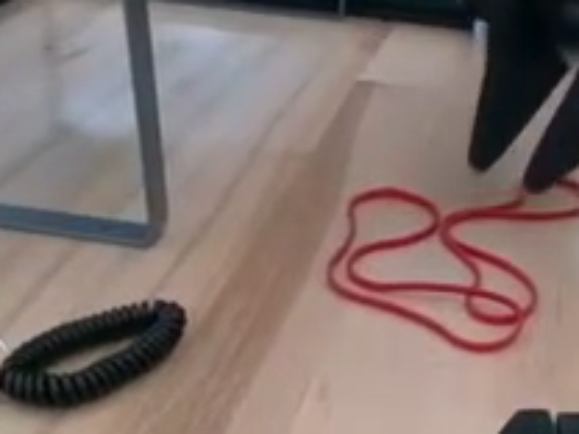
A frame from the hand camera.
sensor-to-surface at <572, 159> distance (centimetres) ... 36.5
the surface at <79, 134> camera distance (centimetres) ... 46.6
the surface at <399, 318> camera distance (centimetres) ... 32.6
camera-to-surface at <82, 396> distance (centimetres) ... 28.8
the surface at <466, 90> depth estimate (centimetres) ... 52.2
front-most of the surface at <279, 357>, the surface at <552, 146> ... surface at <279, 357>
